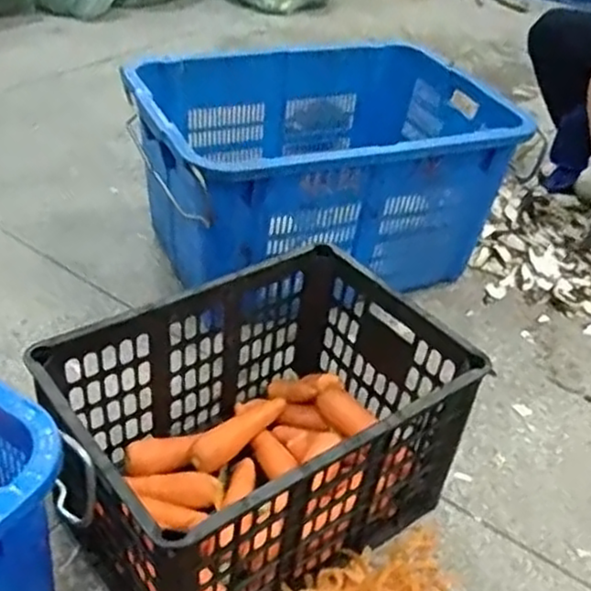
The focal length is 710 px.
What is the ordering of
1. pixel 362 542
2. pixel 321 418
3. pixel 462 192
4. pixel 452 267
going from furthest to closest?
pixel 452 267 > pixel 462 192 > pixel 321 418 > pixel 362 542

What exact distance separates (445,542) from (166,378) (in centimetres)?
47.3

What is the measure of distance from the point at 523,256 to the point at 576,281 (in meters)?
0.125

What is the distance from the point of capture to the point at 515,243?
5.421 feet

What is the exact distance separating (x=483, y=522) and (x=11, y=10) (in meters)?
2.354

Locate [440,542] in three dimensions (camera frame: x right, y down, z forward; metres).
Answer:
(0.213, 0.361, 1.017)

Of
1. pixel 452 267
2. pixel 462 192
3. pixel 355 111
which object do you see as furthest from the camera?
pixel 355 111

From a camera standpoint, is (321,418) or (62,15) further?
(62,15)

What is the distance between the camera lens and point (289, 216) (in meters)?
1.224

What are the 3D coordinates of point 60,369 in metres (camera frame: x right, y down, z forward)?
(-0.295, 0.092, 0.873)

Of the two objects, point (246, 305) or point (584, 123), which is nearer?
point (246, 305)

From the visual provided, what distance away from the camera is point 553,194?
6.166ft

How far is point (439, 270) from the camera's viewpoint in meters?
1.495

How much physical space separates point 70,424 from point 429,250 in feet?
2.824

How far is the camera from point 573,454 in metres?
1.193

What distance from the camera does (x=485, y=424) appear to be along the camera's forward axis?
1.235m

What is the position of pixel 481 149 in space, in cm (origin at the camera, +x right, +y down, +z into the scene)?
(33.5, -26.2, 131.4)

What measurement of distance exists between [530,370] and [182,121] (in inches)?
34.25

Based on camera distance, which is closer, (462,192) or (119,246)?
(462,192)

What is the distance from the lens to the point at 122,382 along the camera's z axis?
0.957 meters

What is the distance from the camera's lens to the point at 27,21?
2590 millimetres

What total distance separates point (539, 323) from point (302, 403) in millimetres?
621

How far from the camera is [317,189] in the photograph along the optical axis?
1.211 metres
